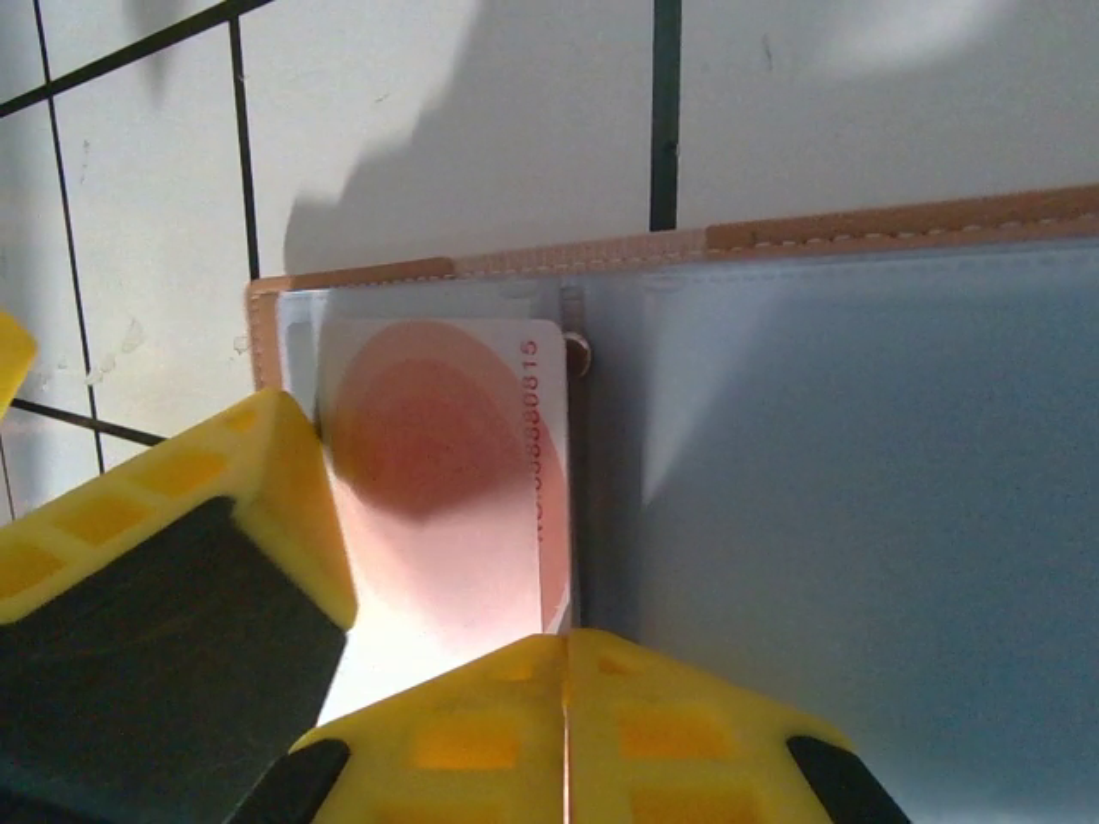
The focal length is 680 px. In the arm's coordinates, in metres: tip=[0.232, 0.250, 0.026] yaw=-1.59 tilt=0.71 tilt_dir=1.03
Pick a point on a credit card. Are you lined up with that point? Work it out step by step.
Credit card: pixel (443, 412)
Where the gripper would land if it went straight down: (608, 638)
Error right in the picture ≈ -0.024 m
Error up in the picture ≈ 0.034 m
Picture right, in the arm's axes = (cos(yaw), sin(yaw)) = (cos(-1.59), sin(-1.59)) = (-0.019, -1.000)
Picture up, in the arm's axes = (-sin(yaw), cos(yaw)) = (1.000, -0.019)
Move = error right × picture right + error up × picture up = -0.024 × (-0.019, -1.000) + 0.034 × (1.000, -0.019) = (0.034, 0.023) m
Target = tip + move = (0.232, 0.250) + (0.034, 0.023) = (0.266, 0.273) m
Distance to move = √(0.034² + 0.023²) = 0.041 m
Lined up (within 0.02 m)? 0.041 ≥ 0.02, so no
